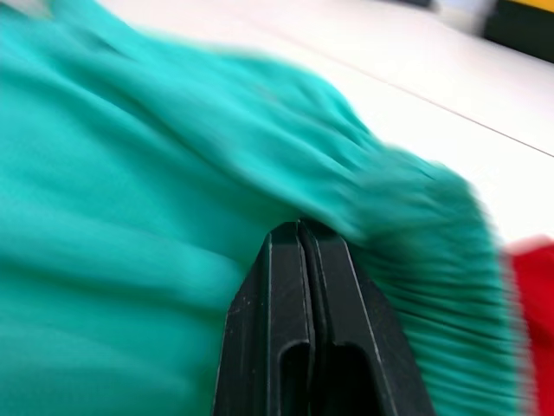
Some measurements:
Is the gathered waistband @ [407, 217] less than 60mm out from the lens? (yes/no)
no
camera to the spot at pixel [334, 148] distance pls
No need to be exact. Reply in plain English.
In this image, the depth of the spot at pixel [334, 148] is roughly 111mm.
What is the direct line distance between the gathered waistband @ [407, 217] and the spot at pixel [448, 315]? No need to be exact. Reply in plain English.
The actual distance between the gathered waistband @ [407, 217] and the spot at pixel [448, 315] is close to 23mm.
